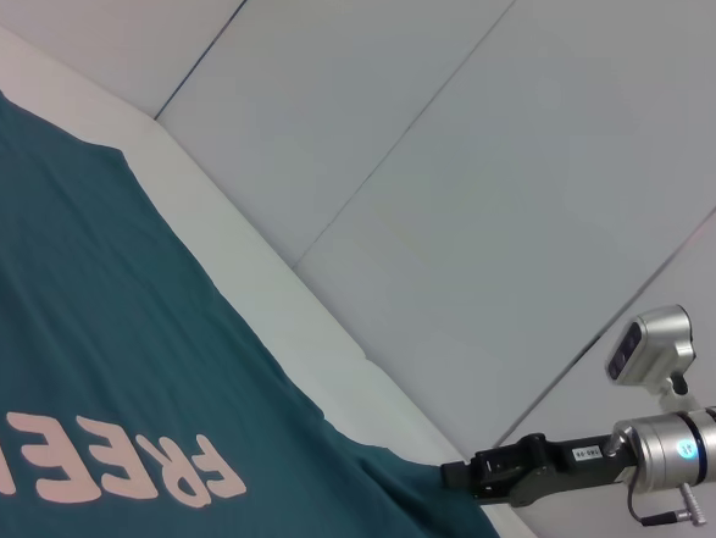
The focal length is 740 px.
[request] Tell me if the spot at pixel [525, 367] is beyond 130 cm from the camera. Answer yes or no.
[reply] no
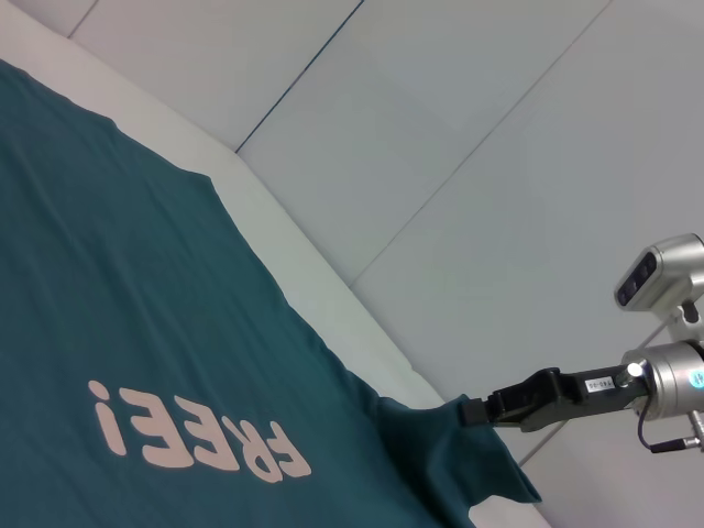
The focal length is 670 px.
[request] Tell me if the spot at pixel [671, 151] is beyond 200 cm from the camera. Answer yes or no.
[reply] no
